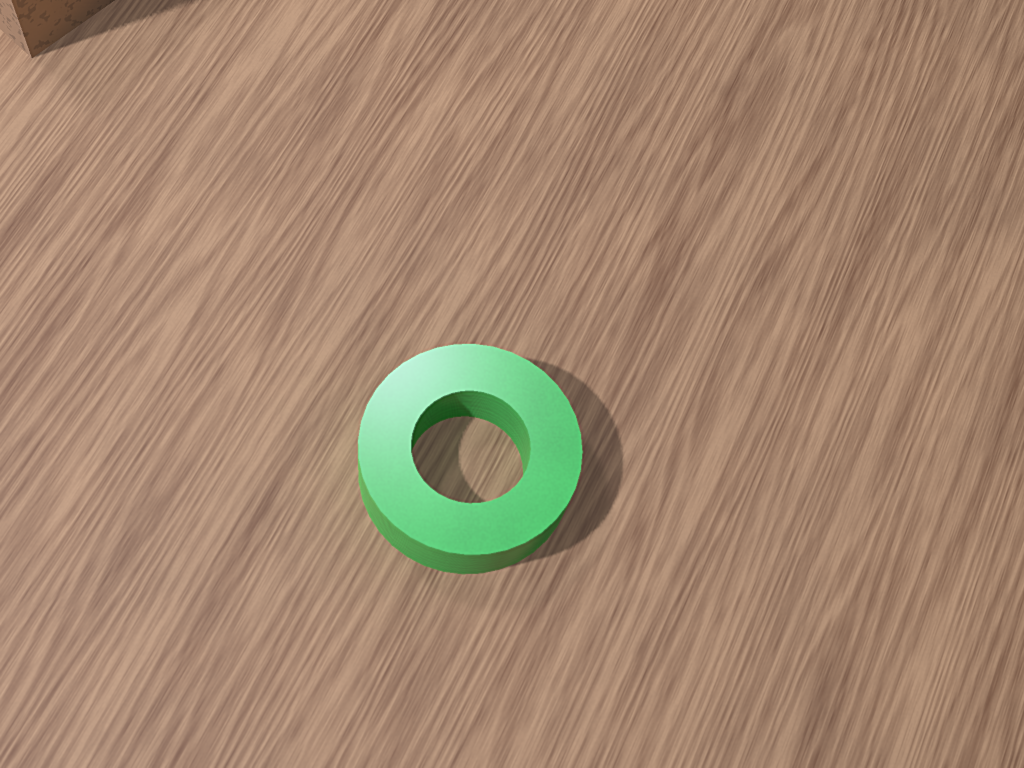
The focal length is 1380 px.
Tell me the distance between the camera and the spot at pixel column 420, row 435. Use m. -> 0.387 m
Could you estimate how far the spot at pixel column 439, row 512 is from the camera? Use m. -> 0.360 m
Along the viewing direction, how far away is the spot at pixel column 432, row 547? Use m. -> 0.356 m
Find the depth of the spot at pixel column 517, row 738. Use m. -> 0.358 m
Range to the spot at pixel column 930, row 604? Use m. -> 0.384 m
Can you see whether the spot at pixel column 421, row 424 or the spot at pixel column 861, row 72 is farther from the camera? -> the spot at pixel column 861, row 72
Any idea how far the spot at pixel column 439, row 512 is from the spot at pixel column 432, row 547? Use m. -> 0.010 m
